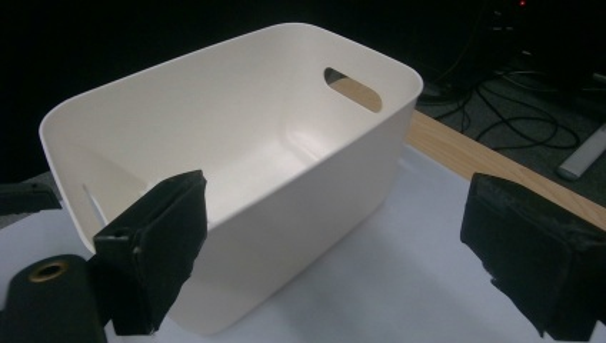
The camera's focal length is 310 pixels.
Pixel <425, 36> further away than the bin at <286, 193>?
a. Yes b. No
a
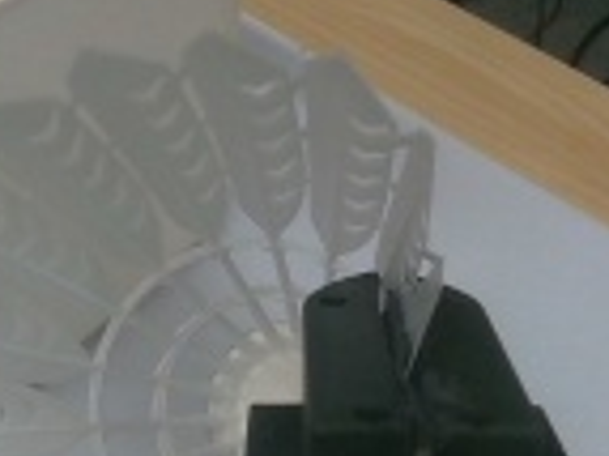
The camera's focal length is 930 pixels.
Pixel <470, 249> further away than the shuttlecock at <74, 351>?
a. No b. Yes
b
